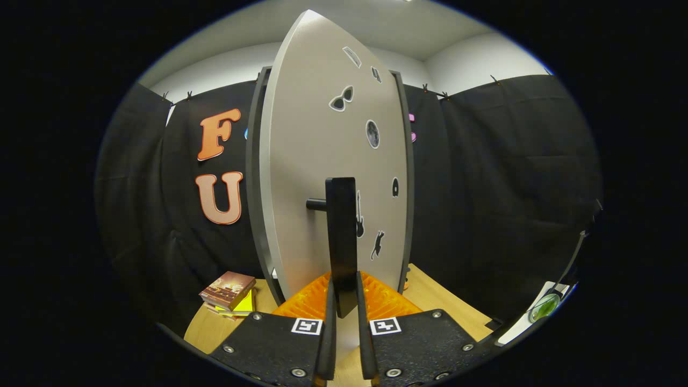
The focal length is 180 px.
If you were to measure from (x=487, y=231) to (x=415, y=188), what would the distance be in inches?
22.02

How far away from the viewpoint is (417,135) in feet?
3.072

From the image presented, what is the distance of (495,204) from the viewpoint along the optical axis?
0.754 metres

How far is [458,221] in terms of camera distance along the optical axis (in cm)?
98.6

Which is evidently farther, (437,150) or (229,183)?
(437,150)

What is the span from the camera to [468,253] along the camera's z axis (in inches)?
35.69

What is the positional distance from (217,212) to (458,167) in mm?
1426

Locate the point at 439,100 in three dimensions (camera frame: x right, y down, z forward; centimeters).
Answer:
(66.5, -84.1, 95.9)

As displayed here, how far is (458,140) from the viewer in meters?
0.922

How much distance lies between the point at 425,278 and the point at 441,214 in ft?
1.549

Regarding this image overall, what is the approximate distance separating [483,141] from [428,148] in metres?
0.370

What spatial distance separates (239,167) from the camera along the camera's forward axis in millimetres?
721

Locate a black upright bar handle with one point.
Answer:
(342, 236)

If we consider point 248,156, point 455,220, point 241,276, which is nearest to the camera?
point 248,156

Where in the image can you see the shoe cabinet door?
(322,160)

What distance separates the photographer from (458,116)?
2.872 feet

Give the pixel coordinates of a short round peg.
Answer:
(316,204)

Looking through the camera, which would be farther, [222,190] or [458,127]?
[458,127]

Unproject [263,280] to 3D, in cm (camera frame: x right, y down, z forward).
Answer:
(-45.7, 49.4, 77.4)

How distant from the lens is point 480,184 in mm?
836
